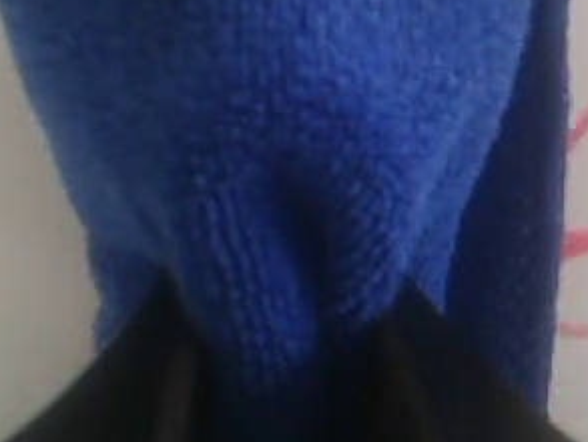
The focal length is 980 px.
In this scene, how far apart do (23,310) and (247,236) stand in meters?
0.067

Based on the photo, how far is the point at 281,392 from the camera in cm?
10.6

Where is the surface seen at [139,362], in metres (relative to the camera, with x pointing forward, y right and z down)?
(0.090, -0.014, 0.013)

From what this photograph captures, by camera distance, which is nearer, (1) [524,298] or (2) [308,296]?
(2) [308,296]

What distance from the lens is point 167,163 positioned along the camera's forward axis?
103 mm

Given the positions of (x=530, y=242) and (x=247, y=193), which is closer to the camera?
(x=247, y=193)

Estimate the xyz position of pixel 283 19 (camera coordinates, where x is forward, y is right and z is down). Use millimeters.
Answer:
(100, -1, -21)

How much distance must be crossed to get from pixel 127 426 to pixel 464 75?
0.058 meters

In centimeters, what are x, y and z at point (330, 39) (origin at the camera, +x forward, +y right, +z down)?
(10.2, 0.4, -1.9)

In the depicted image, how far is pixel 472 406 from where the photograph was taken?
0.085 m

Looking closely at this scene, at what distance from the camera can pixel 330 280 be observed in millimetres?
107

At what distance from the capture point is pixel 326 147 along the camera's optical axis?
10.4cm

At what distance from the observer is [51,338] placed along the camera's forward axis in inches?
6.27

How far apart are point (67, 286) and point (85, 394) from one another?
75mm

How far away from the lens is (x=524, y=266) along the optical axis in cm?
14.6

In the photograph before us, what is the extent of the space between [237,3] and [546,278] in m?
0.073

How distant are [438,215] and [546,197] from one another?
32mm

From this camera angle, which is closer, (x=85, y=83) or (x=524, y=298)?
(x=85, y=83)

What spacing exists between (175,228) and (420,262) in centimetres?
3.2

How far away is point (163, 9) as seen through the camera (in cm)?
9.9

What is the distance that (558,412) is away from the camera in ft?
0.574
